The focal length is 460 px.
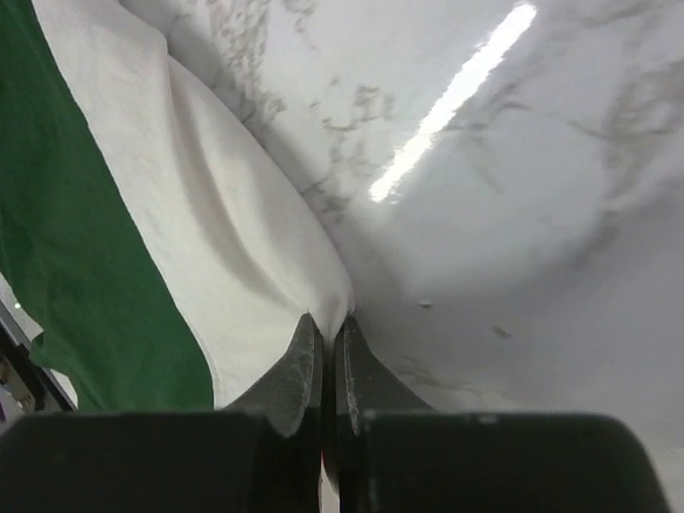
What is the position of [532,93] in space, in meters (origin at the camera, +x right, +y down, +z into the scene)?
(0.041, -0.035, 0.097)

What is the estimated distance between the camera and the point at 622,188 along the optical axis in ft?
0.31

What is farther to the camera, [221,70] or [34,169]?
[34,169]

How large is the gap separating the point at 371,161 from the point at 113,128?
10.4 cm

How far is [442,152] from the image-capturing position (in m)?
0.11

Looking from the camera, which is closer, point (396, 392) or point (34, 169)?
point (396, 392)

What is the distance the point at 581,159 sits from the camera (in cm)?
9.6

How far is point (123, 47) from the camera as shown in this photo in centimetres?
15.0

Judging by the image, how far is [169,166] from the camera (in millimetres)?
156

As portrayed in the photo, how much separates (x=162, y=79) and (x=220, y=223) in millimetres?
49

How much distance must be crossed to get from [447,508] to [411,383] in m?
0.12

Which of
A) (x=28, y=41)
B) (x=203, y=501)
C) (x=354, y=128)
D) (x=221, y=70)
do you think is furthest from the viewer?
(x=28, y=41)

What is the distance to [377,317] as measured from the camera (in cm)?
14.6

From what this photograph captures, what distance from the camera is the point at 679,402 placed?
0.333 feet

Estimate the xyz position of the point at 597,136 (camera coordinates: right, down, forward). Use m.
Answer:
(0.052, -0.024, 0.093)

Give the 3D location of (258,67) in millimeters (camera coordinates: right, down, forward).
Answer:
(-25, -58, 139)

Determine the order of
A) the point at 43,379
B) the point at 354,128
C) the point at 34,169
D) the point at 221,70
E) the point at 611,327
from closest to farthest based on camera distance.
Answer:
the point at 611,327
the point at 354,128
the point at 221,70
the point at 34,169
the point at 43,379

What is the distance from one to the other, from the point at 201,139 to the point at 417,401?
0.11m

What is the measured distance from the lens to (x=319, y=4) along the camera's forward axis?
11.9 cm

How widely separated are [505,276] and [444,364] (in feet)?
0.12

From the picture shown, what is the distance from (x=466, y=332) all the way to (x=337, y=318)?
38mm

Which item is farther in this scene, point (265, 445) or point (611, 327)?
point (611, 327)

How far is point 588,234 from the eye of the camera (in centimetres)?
10.1
